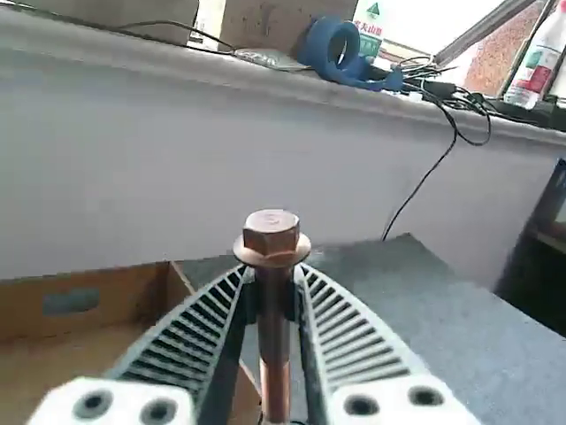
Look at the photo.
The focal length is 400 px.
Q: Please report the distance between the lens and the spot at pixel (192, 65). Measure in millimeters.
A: 406 millimeters, roughly.
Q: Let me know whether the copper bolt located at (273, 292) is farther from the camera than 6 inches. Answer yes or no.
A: no
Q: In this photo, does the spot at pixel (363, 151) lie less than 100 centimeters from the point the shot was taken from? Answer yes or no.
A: yes
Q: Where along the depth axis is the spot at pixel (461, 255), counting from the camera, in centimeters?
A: About 98.7 centimeters from the camera.
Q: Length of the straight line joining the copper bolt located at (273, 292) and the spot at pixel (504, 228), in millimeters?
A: Close to 1123 millimeters.
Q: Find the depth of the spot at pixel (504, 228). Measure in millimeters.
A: That's 1060 millimeters.
